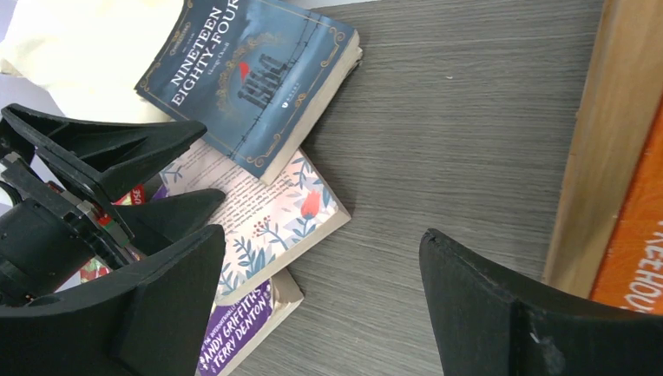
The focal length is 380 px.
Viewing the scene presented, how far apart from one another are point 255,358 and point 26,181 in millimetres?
235

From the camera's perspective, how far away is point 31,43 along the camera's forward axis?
41.7 cm

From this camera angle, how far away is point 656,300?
0.359 ft

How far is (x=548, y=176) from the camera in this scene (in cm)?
25.4

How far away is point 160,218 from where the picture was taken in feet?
0.998

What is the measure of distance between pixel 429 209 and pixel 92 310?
25.2 cm

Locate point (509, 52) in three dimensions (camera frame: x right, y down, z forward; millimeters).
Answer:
(131, -99, 275)

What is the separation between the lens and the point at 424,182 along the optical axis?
294mm

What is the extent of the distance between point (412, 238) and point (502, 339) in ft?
0.702

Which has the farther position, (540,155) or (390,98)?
(390,98)

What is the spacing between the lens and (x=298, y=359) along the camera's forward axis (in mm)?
327

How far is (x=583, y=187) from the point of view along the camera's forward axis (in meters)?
0.097

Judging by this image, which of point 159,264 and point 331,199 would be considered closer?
point 159,264

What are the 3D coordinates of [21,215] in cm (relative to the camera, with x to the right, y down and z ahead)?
(-19.0, 1.7, 22.5)

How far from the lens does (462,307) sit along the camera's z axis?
0.340ft

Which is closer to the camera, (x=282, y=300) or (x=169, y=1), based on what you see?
(x=282, y=300)

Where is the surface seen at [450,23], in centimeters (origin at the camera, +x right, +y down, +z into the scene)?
(9.5, -13.1, 29.9)

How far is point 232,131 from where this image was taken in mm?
330

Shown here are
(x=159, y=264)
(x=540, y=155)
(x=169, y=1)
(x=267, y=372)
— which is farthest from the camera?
(x=169, y=1)

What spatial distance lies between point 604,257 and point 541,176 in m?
0.161

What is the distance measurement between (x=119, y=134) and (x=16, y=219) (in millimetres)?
78

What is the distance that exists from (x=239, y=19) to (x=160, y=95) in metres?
0.113

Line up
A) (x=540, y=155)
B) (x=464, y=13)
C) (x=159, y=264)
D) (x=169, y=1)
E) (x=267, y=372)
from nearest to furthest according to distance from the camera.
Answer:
1. (x=159, y=264)
2. (x=540, y=155)
3. (x=464, y=13)
4. (x=267, y=372)
5. (x=169, y=1)
